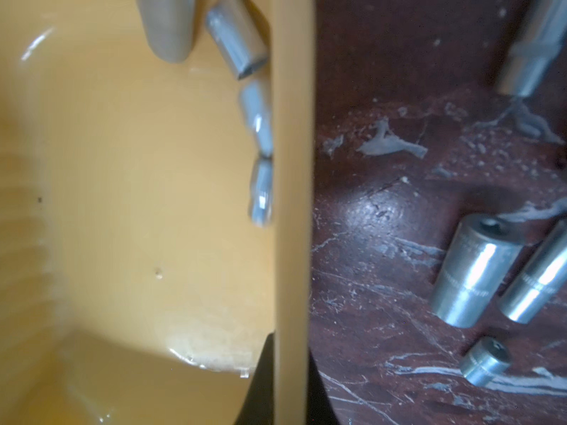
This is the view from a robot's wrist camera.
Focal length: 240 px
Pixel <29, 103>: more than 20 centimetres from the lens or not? Nope.
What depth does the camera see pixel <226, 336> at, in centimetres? 13.0 centimetres.
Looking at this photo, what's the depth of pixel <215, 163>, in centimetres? 10.8 centimetres.
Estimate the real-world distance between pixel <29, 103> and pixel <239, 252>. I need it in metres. 0.121 metres.
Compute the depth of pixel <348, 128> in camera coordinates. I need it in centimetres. 10.1 centimetres.
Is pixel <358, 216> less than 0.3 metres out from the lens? Yep.
